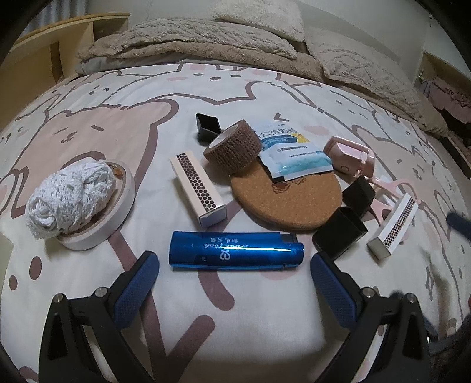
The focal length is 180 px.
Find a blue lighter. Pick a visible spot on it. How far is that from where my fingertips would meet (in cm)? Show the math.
Where the fingertips would meet: pixel (233, 249), depth ≈ 13.1 cm
Blue lighter: pixel (235, 250), depth ≈ 9.6 cm
Forward = object depth - fingertip depth = 9.6 - 13.1 = -3.5 cm
Right of the fingertips ≈ 0.1 cm
Down from the fingertips ≈ -0.8 cm
Total distance = sqrt(forward^2 + right^2 + down^2) = sqrt((-3.5)^2 + 0.1^2 + (-0.8)^2) = 3.6 cm
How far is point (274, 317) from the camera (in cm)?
8.1
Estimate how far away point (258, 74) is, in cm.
36.7
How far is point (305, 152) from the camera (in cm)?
14.7
